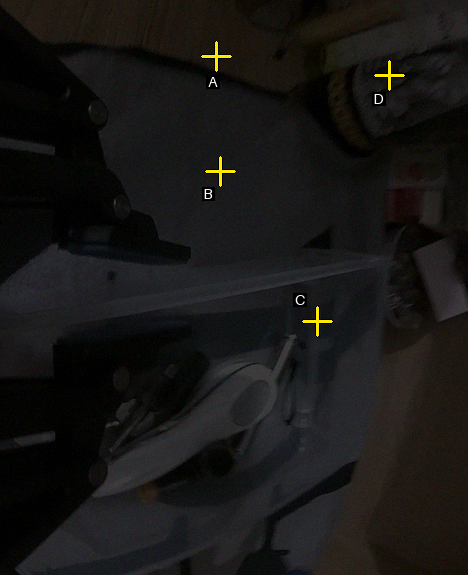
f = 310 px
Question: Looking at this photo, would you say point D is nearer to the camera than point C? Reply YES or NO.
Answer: YES

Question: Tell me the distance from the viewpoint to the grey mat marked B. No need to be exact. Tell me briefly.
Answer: I'd say 0.19 m.

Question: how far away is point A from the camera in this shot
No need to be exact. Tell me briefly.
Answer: Roughly 0.18 m from the viewpoint.

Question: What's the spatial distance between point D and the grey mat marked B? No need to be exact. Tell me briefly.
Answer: Roughly 0.13 m in a straight line.

